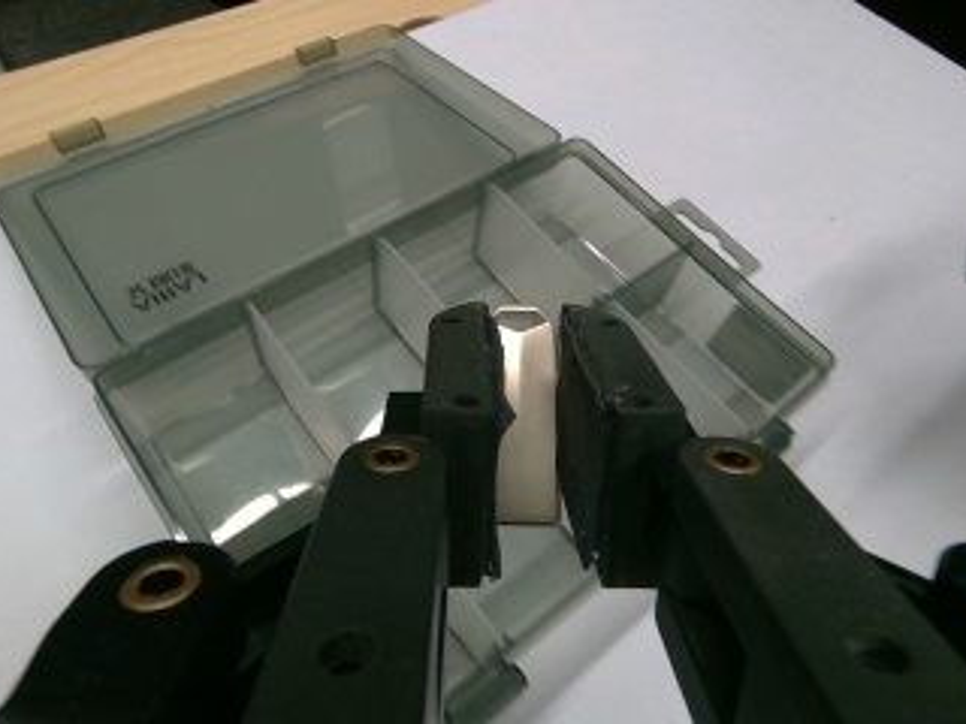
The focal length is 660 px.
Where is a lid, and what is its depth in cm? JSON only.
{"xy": [167, 206], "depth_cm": 26.2}
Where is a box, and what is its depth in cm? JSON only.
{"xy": [252, 227], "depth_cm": 26.2}
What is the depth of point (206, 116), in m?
0.294
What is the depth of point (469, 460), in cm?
8.0
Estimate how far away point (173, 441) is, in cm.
21.8
